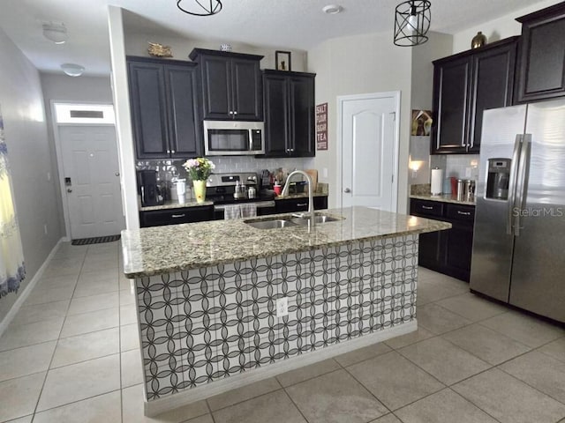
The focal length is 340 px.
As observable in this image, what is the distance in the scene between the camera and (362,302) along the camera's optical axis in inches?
98.6

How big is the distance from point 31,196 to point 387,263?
4250 mm

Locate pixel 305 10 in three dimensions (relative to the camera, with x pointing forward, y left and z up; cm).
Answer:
(331, -22, 197)

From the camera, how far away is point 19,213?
364 centimetres

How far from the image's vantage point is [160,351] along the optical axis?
6.14ft

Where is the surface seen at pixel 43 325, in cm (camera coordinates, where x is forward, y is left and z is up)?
(296, 208, -100)

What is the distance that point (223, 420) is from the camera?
1.85 m

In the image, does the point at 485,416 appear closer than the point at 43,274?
Yes

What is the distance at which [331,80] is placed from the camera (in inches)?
169

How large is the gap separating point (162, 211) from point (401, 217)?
244cm

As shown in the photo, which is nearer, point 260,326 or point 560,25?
point 260,326

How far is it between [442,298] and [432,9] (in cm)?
284

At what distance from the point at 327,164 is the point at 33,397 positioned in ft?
12.2

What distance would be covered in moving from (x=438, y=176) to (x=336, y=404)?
3.05m

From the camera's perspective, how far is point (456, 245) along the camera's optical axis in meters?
3.71

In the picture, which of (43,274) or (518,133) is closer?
(518,133)

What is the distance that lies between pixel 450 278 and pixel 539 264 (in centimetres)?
115

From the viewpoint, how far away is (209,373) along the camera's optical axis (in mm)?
2035

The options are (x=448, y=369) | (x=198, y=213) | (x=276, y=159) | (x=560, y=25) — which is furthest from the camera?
(x=276, y=159)

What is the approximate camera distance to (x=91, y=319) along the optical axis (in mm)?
3066

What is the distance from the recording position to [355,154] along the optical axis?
4285 mm

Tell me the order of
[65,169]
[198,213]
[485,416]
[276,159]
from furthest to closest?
[65,169]
[276,159]
[198,213]
[485,416]

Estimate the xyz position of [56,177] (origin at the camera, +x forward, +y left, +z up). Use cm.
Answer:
(573, 382, 57)
